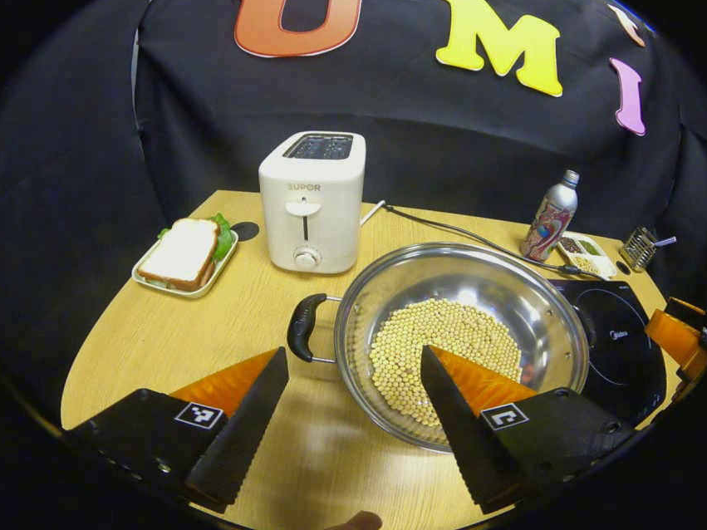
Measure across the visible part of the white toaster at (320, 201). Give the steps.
Actual size ~ 10.9 cm
Edges: (262, 199), (360, 204)
Apparent size = sqrt((360 - 262)**2 + (204 - 199)**2) = 98 px
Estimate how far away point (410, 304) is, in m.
0.295
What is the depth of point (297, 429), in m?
0.175
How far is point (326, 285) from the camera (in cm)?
32.5
